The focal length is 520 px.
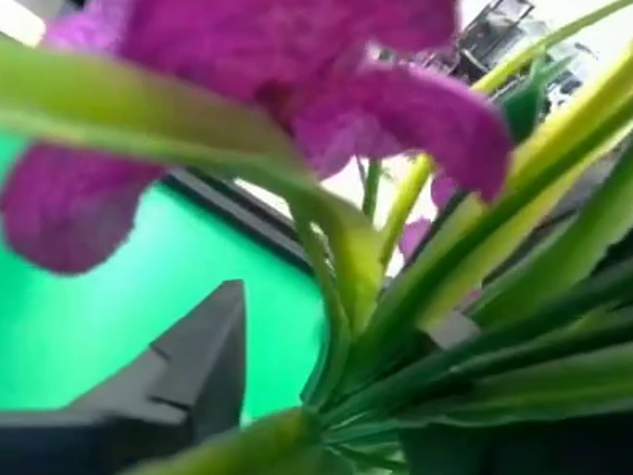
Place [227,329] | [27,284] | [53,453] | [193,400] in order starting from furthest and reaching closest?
[27,284] → [227,329] → [193,400] → [53,453]

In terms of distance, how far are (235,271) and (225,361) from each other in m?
0.521

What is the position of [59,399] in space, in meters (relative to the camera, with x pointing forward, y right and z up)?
(0.339, -0.177, -0.112)

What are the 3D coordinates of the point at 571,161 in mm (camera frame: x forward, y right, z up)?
(87, 40, 12)

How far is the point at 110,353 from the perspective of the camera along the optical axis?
1.292ft

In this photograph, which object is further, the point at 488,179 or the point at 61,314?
the point at 61,314

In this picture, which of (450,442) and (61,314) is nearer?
(450,442)

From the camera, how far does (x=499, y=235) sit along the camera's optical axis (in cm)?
8.9

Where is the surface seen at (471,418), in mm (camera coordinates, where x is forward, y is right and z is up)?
(68, 19, -23)

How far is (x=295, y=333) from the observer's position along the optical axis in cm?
58.6

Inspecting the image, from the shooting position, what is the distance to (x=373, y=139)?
0.087 meters

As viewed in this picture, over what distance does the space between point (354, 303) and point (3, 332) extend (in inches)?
13.32

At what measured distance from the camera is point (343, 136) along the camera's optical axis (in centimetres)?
8.6

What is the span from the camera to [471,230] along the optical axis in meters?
0.089

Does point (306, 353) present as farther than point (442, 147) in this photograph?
Yes

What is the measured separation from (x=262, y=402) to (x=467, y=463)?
0.428 meters

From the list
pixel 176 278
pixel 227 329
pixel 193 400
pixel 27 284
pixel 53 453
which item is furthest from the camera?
pixel 176 278

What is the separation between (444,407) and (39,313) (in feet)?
1.236

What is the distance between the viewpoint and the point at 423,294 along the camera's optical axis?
3.56 inches

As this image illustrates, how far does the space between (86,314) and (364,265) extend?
368mm

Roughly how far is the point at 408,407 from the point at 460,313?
0.058ft

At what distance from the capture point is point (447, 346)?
76 millimetres

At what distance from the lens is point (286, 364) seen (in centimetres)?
53.4
